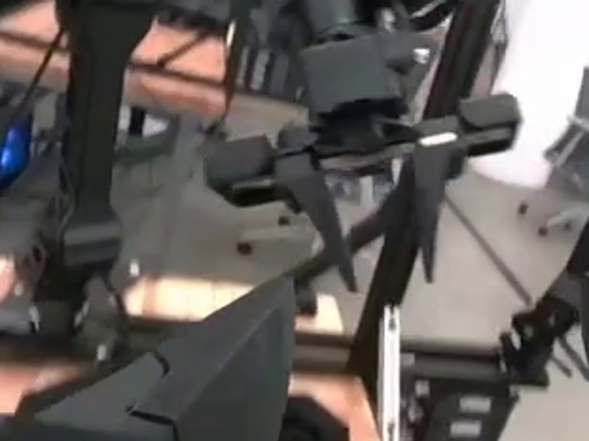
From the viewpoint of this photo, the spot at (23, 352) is 71.6cm away.
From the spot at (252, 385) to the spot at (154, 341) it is 70.4cm.
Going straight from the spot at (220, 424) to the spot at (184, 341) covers 1.3cm.
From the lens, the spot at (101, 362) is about 72.1cm away.
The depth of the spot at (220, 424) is 7.3cm.
